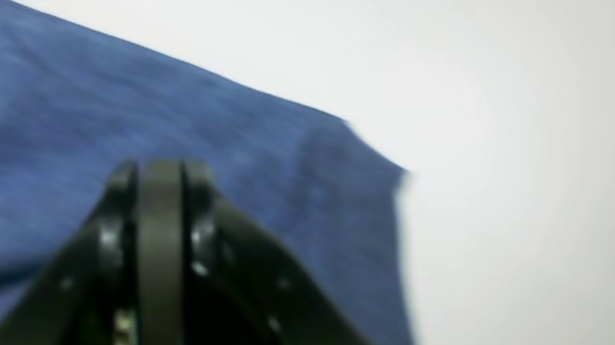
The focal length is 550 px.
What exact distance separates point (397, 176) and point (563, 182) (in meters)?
0.051

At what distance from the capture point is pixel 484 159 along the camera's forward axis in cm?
19.0

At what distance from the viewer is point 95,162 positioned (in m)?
0.178

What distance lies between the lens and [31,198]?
6.69 inches

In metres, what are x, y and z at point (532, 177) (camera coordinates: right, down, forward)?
(0.069, 0.003, 0.189)

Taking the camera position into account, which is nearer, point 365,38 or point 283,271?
point 283,271

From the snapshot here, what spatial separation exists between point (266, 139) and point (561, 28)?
106 millimetres

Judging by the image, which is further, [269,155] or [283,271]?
[269,155]

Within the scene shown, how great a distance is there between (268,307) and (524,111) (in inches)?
5.78

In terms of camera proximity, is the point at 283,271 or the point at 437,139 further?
the point at 437,139

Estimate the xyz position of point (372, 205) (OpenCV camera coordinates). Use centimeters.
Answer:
(2.0, 1.1, 18.1)

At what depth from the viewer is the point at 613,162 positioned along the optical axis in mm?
192

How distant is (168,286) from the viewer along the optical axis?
0.088 meters

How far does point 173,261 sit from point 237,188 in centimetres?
9.1

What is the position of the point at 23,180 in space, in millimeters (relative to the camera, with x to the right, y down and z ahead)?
(-96, 2, 172)

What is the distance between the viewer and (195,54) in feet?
0.633

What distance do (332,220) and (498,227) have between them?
0.051 metres

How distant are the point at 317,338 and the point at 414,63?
0.144m

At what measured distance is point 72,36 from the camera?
191 millimetres

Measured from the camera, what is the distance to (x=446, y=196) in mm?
184

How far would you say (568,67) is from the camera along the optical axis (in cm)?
20.3
